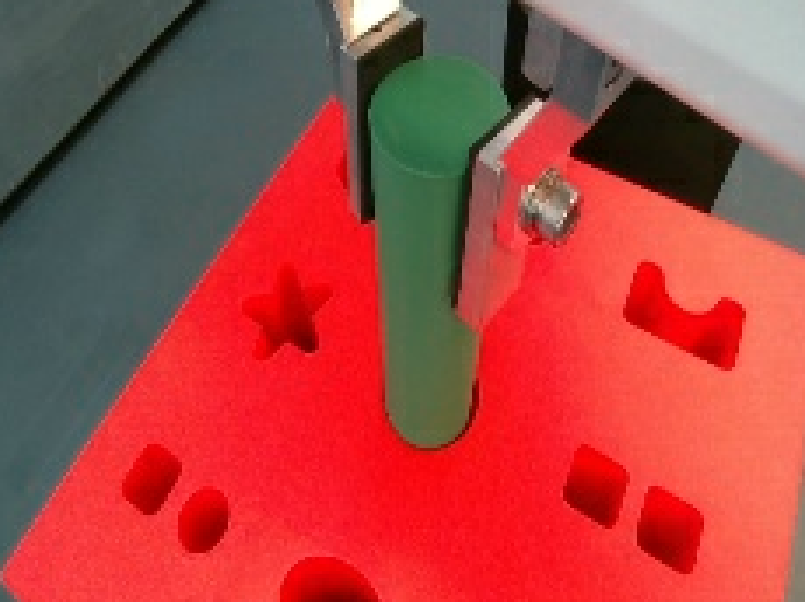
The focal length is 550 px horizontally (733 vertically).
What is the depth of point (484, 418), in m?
0.197
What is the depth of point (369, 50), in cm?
12.6
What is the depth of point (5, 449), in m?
0.266
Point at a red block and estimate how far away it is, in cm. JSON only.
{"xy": [596, 568], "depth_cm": 17.3}
